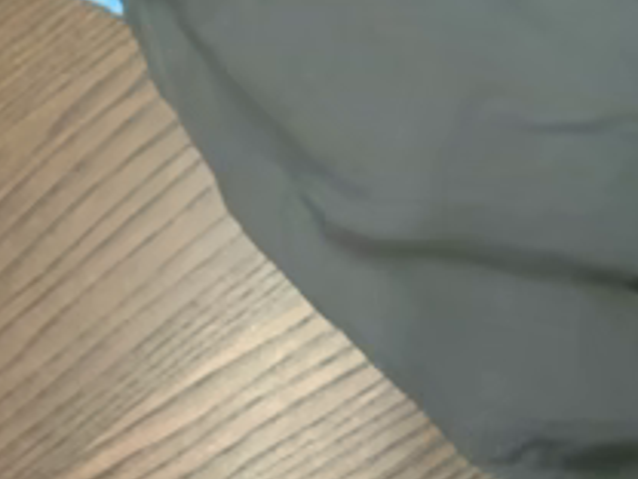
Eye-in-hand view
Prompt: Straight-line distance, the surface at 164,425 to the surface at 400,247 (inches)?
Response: 4.8 inches

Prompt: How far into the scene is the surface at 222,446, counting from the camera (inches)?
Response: 15.2 inches

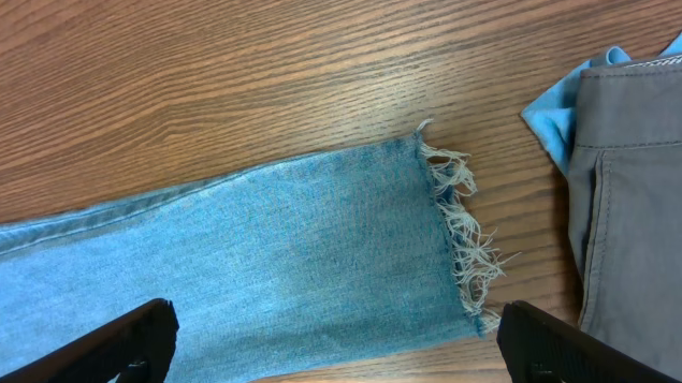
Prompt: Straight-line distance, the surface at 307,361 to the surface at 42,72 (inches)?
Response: 11.7 inches

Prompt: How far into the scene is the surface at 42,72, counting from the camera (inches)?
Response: 10.3 inches

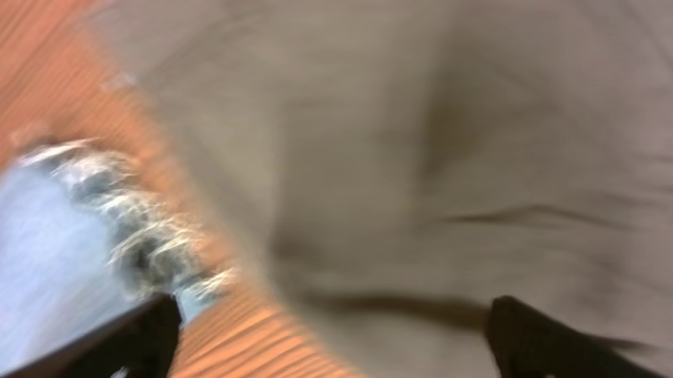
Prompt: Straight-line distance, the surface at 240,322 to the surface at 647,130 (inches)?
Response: 9.4 inches

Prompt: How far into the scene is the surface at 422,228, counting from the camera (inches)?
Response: 7.0 inches

